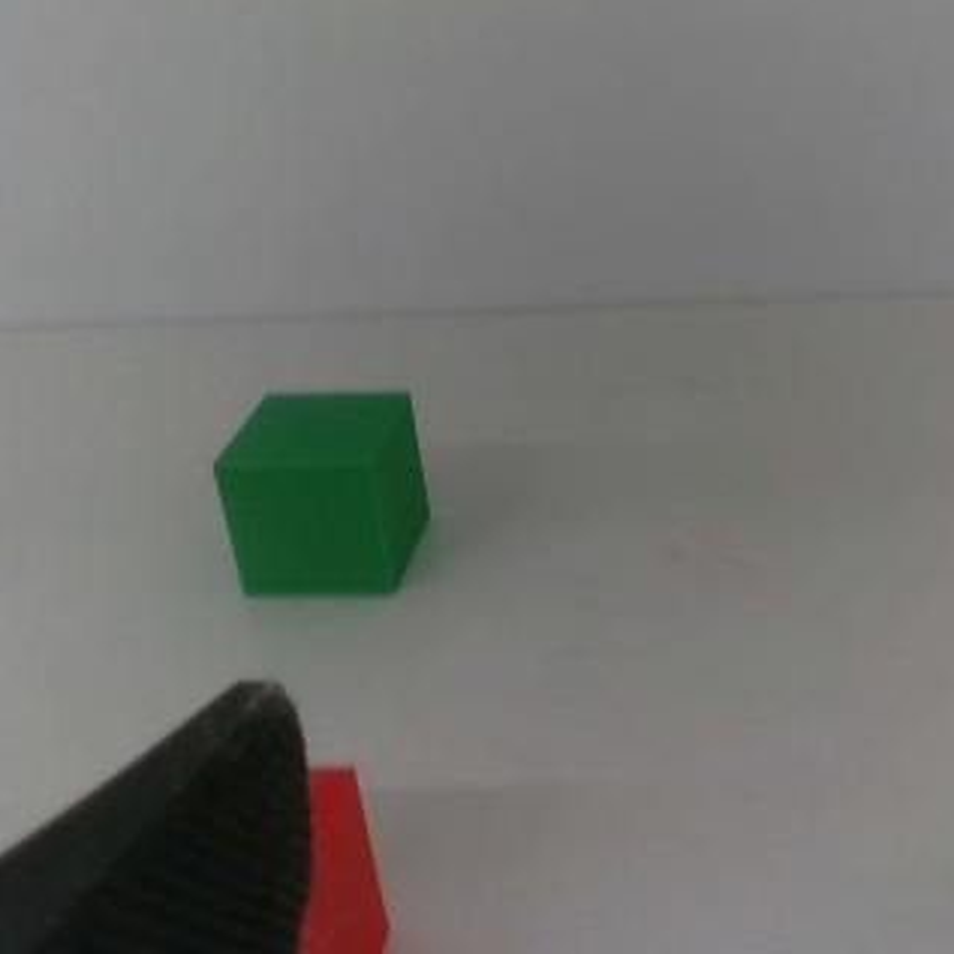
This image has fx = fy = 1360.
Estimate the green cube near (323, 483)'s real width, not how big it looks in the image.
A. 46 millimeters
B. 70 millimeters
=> B
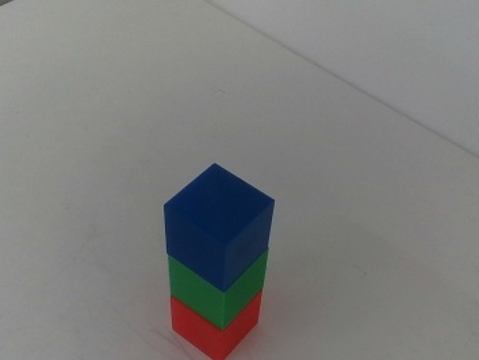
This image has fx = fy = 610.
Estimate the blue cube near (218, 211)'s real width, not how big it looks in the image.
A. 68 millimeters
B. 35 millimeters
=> A
